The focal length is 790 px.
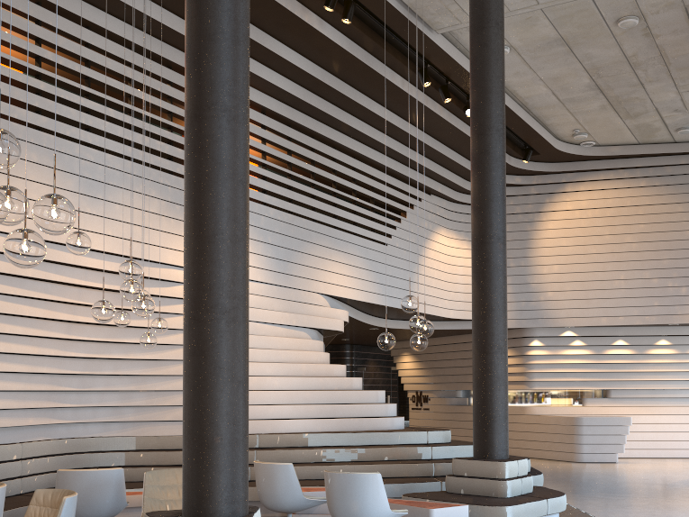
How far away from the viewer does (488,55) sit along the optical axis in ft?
28.6

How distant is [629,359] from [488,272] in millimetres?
9035

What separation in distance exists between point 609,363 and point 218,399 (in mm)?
13676

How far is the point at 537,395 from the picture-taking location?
1676cm

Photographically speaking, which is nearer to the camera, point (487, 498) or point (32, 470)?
point (487, 498)

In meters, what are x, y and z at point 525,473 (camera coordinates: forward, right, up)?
(8.02, 1.89, -2.23)

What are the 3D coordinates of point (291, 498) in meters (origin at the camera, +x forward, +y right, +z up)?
(7.22, -0.50, -2.23)

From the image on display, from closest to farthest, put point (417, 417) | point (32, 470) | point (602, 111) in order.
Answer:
point (32, 470), point (602, 111), point (417, 417)

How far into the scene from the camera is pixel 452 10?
9.99 meters

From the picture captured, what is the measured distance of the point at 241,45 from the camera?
4817 mm

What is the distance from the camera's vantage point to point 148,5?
29.1ft

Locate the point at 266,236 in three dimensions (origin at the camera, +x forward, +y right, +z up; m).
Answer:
(10.83, -1.05, 0.28)

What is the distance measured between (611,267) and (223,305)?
41.3 feet

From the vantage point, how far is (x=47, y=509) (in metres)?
5.31

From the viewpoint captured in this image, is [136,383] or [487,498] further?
[136,383]

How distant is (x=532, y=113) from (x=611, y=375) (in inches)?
232

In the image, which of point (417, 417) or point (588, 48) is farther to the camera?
point (417, 417)

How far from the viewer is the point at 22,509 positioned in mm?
7220

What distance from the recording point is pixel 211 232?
455 centimetres

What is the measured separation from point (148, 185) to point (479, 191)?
3643mm

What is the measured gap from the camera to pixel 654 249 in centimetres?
1538

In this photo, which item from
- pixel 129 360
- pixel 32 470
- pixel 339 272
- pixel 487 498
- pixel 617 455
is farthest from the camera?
pixel 617 455

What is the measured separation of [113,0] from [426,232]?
26.1 feet
